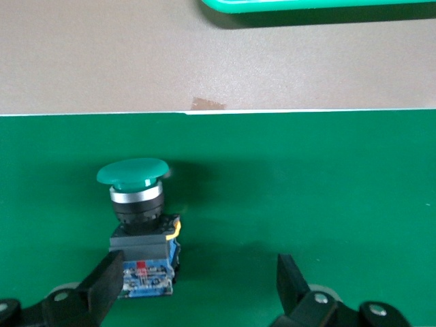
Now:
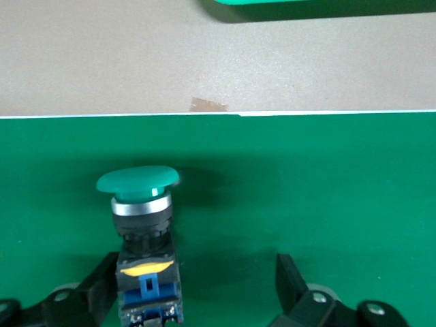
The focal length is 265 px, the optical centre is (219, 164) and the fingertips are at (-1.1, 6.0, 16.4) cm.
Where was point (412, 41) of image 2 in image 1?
[395, 45]
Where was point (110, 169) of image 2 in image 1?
[109, 162]
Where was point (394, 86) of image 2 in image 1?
[379, 87]
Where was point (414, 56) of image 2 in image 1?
[398, 60]
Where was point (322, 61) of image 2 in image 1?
[313, 64]
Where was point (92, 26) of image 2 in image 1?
[102, 31]
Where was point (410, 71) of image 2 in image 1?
[394, 73]
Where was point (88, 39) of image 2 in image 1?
[98, 43]
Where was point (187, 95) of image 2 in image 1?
[189, 95]
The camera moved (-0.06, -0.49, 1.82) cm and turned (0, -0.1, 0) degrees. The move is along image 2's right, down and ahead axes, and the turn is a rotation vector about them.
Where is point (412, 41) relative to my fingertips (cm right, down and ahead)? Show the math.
Same point in image 1: (395, 45)
Lens distortion: small
Corrected for the turn = (395, 45) rotated by (0, 0.1, 0) degrees = (396, 45)
Shift in x = 396 - 412 = -16 px
Pixels from centre = 396 - 219 = 177 px
Depth = (focal length × move right - pixels from centre × move ahead) / shift = (265 × (-0.06) - 177 × 1.82) / (-16) = (-15.9 - 322.14) / (-16) = -338.04 / (-16) = 21.1 cm
Right of the camera ≈ 15.6 cm
Down from the camera ≈ -10.0 cm
From the fingertips = (right, down, depth) - fingertips = (15.6, -10.0, 21.1) - (-1.1, 6.0, 16.4) = (16.7, -16.0, 4.7) cm
Is that point where the fingertips would close? no
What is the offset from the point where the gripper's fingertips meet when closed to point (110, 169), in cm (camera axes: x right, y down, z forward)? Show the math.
Same point in image 1: (109, 162)
Lens distortion: small
Corrected for the turn = (109, 162) rotated by (0, 0.1, 0) degrees = (110, 162)
Shift in y = 162 - 169 = -7 px, too small to triangulate
Depth by eye ≈ 14.5 cm
Right of the camera = (x - centre x) × depth / focal length = (110 - 219) × 14.5 / 265 = -6.0 cm
Down from the camera = (y - centre y) × depth / focal length = (169 - 164) × 14.5 / 265 = 0.3 cm
From the fingertips = (right, down, depth) - fingertips = (-6.0, 0.3, 14.5) - (-1.1, 6.0, 16.4) = (-4.9, -5.7, -1.9) cm
Is that point where the fingertips would close? no
